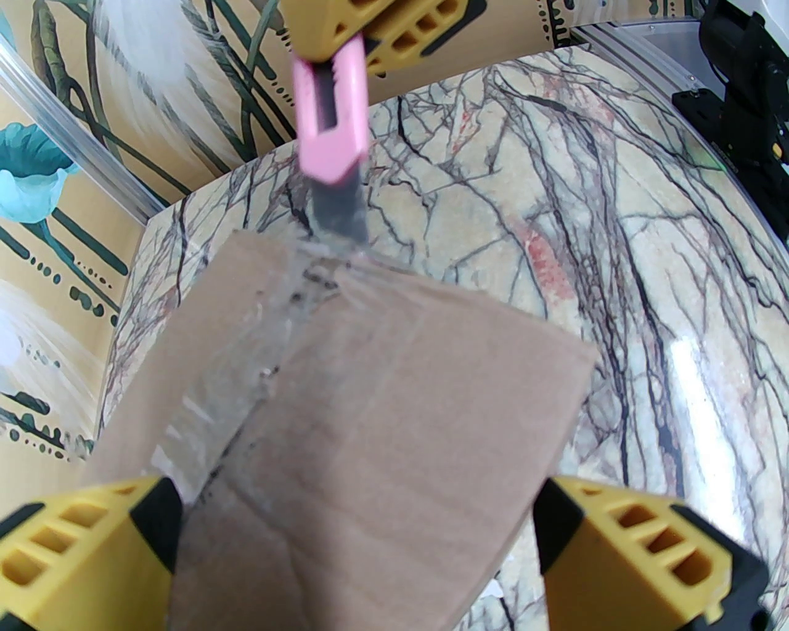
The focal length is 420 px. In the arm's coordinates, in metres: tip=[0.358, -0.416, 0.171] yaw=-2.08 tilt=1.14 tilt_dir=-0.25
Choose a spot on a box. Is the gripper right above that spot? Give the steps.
Box: pixel (382, 432)
Going straight down, the gripper lands at: (337, 492)
Gap right in the image ≈ 0.015 m
Gap up in the image ≈ 0.012 m
Image right, in the arm's axes = (cos(yaw), sin(yaw)) = (cos(-2.08), sin(-2.08)) = (-0.487, -0.873)
Image up, in the arm's axes = (-sin(yaw), cos(yaw)) = (0.873, -0.487)
Move = gap right · image right + gap up · image up = 0.015 · (-0.487, -0.873) + 0.012 · (0.873, -0.487) = (0.003, -0.019) m
Goal = tip + move = (0.358, -0.416) + (0.003, -0.019) = (0.361, -0.435) m
Distance to move = √(0.003² + (-0.019)²) = 0.019 m
Lined up (within 0.02 m)? 0.019 < 0.02, so yes
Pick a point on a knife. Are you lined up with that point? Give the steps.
Knife: pixel (330, 122)
Going straight down, the gripper lands at: (337, 492)
Gap right in the image ≈ 0.012 m
Gap up in the image ≈ 0.105 m
Image right, in the arm's axes = (cos(yaw), sin(yaw)) = (cos(-2.08), sin(-2.08)) = (-0.487, -0.873)
Image up, in the arm's axes = (-sin(yaw), cos(yaw)) = (0.873, -0.487)
Move = gap right · image right + gap up · image up = 0.012 · (-0.487, -0.873) + 0.105 · (0.873, -0.487) = (0.086, -0.062) m
Goal = tip + move = (0.358, -0.416) + (0.086, -0.062) = (0.444, -0.478) m
Distance to move = √(0.086² + (-0.062)²) = 0.106 m
Lined up (within 0.02 m)? 0.106 ≥ 0.02, so no
